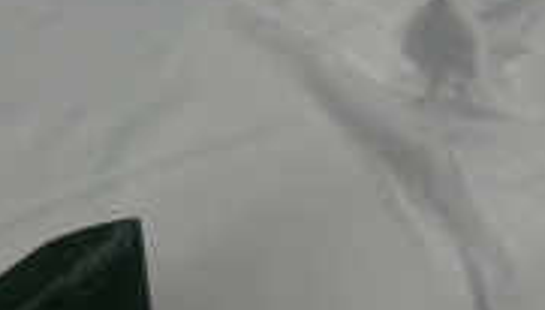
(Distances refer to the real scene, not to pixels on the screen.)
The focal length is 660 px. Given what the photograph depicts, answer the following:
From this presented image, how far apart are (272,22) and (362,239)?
0.10 metres

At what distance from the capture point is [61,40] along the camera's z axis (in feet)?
0.88

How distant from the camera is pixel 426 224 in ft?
0.68

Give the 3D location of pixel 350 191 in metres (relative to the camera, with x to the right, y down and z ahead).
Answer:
(0.027, 0.012, 0.219)

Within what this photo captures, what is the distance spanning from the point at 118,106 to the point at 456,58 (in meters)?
0.12

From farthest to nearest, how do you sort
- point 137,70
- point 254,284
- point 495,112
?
point 137,70 → point 495,112 → point 254,284

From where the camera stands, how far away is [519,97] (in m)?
0.24

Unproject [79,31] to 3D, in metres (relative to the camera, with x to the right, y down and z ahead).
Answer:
(-0.070, -0.046, 0.270)

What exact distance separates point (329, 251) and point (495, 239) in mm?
54

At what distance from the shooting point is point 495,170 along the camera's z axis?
0.22 metres

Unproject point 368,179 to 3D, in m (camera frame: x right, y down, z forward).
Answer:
(0.033, 0.008, 0.220)

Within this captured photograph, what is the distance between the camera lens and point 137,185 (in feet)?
0.74

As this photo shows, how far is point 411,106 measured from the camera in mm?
236

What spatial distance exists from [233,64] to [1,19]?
0.09 metres

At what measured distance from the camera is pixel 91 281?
0.08 meters

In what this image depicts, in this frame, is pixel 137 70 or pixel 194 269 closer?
pixel 194 269

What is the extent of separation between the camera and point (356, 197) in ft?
0.71

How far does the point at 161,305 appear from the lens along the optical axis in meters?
0.20

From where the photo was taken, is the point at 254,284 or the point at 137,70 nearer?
the point at 254,284

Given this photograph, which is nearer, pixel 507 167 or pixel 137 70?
pixel 507 167

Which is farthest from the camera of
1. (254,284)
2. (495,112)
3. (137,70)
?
(137,70)

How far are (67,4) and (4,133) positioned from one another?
0.06m

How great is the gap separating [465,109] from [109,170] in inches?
4.87
